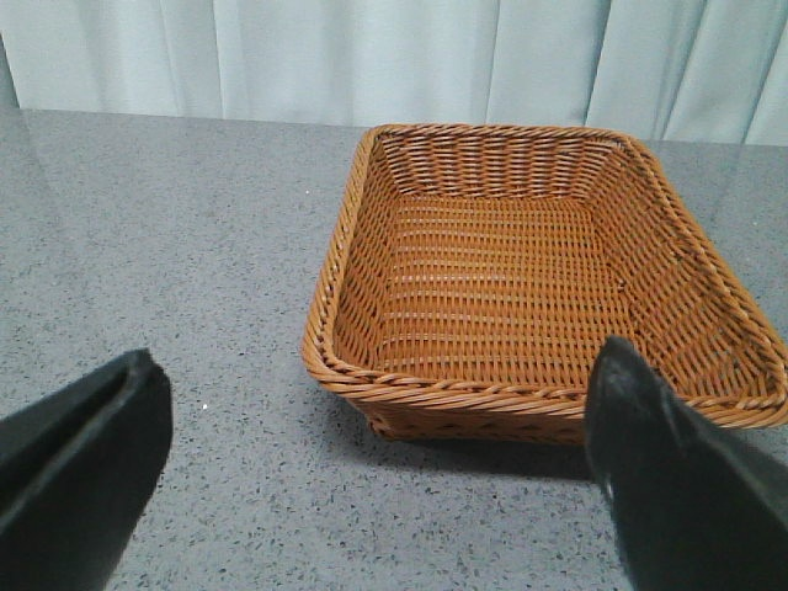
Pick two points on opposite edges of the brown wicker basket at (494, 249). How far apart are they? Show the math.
Real span ≈ 24.3 cm
Edge pixels: (319, 278), (744, 289)
Apparent span = √((744 − 319)² + (289 − 278)²) = 425 px
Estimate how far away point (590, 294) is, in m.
0.43
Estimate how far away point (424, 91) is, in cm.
70.8
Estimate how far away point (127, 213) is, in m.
0.54
